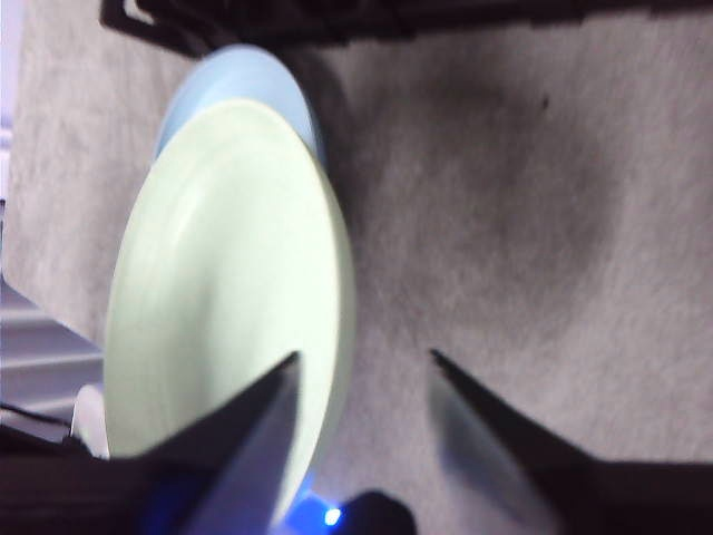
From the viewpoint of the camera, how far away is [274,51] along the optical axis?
1.218 ft

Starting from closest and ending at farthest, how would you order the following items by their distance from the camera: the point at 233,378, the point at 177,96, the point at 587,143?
the point at 587,143 < the point at 233,378 < the point at 177,96

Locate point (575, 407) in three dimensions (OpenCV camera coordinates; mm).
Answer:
(98, 66, 237)

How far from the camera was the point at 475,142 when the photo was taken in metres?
0.271

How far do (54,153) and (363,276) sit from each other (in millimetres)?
519

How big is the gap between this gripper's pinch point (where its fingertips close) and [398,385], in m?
0.172

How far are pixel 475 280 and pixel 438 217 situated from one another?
0.137ft

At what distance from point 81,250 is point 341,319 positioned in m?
0.508

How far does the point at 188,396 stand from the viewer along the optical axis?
0.276 meters

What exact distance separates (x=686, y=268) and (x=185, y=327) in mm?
254

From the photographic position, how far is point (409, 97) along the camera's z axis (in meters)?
0.298

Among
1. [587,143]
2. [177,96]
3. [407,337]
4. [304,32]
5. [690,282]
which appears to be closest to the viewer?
[690,282]

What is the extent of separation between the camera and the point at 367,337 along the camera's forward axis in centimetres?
31.4

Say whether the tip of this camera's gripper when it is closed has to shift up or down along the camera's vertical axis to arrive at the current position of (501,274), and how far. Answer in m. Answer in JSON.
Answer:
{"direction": "up", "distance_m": 0.021}

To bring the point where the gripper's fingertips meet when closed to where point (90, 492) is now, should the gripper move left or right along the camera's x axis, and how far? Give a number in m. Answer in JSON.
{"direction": "left", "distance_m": 0.029}

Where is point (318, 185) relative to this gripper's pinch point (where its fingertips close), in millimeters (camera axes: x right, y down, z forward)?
(-18, -57, 61)

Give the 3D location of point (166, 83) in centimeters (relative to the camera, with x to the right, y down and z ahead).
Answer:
(-18.4, -16.9, 46.7)

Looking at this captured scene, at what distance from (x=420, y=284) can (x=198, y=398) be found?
0.138 metres

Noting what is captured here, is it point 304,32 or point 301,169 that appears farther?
point 304,32

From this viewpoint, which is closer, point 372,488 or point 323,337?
point 323,337

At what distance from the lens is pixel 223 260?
28.0cm

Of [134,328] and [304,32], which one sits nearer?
[134,328]

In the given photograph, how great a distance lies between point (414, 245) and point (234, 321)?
4.35 inches

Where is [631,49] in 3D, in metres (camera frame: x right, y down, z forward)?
(0.119, -0.097, 0.225)

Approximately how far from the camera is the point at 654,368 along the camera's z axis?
216 millimetres

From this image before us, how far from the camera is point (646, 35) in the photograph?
221 millimetres

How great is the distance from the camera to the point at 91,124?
0.563 metres
